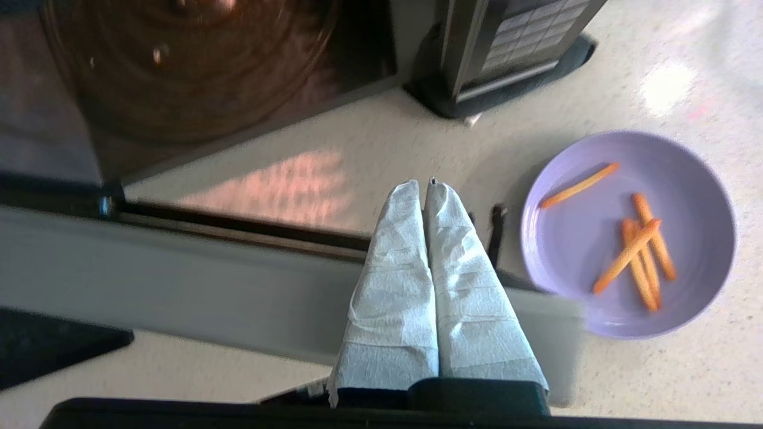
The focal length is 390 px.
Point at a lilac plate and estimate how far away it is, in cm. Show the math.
Pixel: (570, 231)
Edge pixels: (549, 162), (710, 301)
Apparent size = √((710 − 549)² + (301 − 162)²) = 213 px
Actual size ≈ 19.8 cm
Depth = focal length × actual size / apparent size = 390 × 19.8 / 213 = 36.3 cm
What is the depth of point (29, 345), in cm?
42.7
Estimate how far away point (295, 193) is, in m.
0.419
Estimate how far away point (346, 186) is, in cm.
41.6
